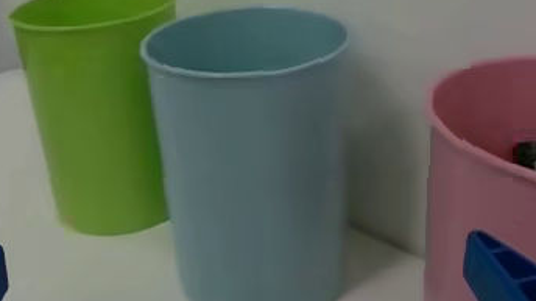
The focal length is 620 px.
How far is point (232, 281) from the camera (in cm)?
47.6
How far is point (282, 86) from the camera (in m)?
0.410
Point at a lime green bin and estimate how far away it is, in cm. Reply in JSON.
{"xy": [89, 89], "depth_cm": 55.8}
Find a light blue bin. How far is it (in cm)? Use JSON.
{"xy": [250, 131], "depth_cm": 42.2}
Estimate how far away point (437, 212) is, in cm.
34.0
